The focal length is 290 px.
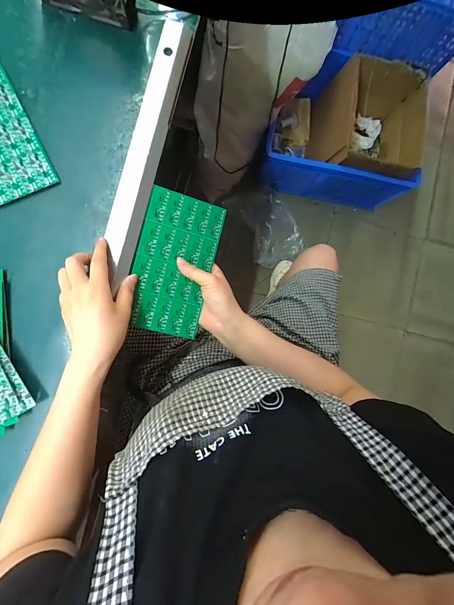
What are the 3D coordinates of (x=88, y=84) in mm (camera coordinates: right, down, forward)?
(-191, -300, 400)

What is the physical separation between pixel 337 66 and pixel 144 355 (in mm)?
1147

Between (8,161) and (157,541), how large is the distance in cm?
45.0

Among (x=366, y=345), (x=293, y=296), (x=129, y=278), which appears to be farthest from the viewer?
(x=366, y=345)

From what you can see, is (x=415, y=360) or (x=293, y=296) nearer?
(x=293, y=296)

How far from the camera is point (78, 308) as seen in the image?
0.332 meters

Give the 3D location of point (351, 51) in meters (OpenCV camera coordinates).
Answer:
(0.405, -0.816, 0.944)

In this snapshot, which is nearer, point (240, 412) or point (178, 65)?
point (240, 412)

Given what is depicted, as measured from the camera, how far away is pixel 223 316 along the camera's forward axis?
38.7cm

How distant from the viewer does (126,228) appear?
0.384 metres

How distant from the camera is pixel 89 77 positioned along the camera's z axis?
40.0 cm

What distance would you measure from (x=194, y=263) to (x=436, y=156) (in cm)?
127.4

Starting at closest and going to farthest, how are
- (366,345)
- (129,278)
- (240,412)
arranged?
(240,412) < (129,278) < (366,345)

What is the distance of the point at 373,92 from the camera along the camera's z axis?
1036 millimetres

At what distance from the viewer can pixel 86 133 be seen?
1.294 feet

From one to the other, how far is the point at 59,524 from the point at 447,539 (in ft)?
1.096

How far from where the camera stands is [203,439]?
263 millimetres

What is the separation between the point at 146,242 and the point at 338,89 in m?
0.967

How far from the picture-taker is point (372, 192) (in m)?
1.043

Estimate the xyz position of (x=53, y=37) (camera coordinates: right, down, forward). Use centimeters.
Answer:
(-23.5, -35.8, 39.3)

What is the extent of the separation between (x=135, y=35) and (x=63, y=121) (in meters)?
0.161

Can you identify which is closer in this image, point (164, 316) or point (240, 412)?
point (240, 412)

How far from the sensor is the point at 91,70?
1.317 feet
